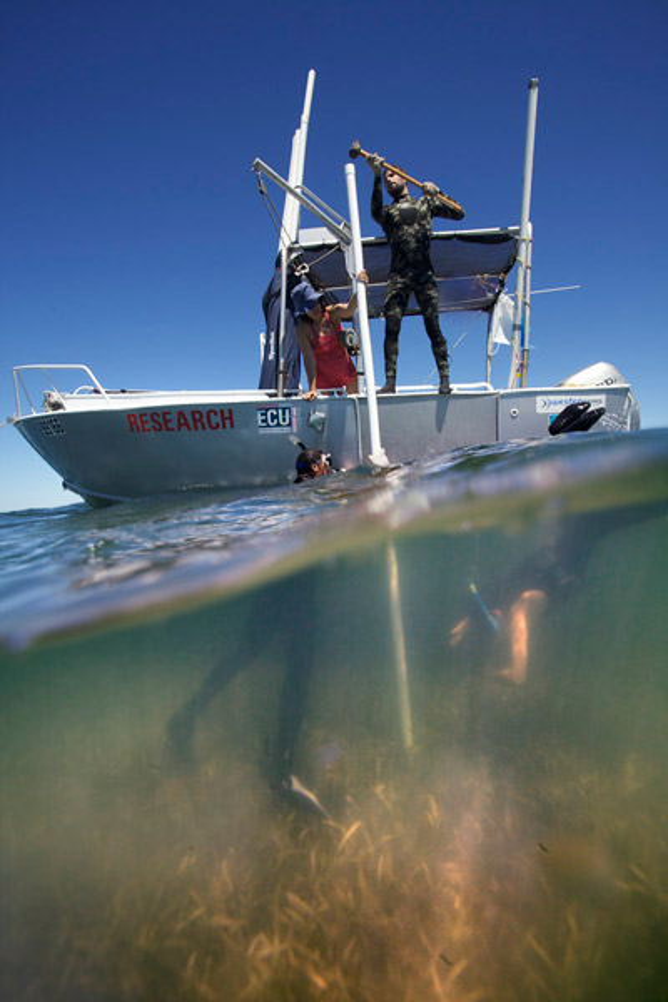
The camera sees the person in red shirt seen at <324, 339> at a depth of 14 ft.
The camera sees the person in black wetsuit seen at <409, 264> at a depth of 12 ft.
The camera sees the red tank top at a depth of 14 ft.
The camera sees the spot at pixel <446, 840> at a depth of 4 ft.
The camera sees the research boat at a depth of 12 ft.
